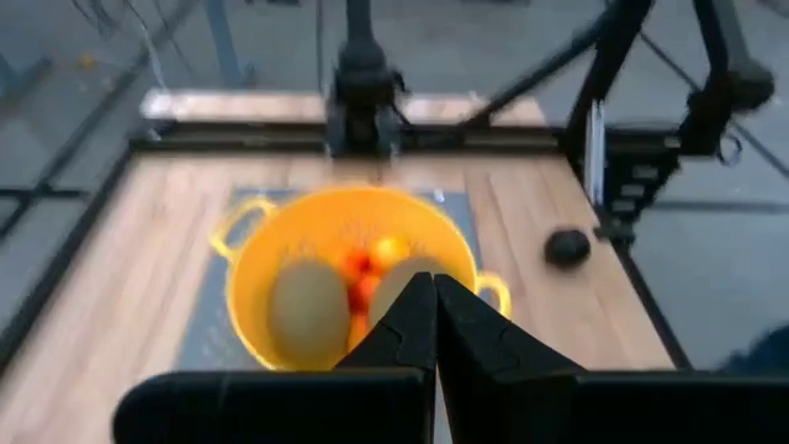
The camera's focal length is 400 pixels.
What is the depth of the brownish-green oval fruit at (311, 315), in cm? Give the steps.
Actual size ≈ 4.8 cm
Opposite edges: (270, 315), (349, 315)
Size in pixels = 349 - 270 = 79 px
Depth = focal length * actual size / size in pixels = 400 * 4.8 / 79 = 24.3 cm
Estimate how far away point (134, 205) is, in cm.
56.9
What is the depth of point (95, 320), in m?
0.449
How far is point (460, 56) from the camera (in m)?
2.725
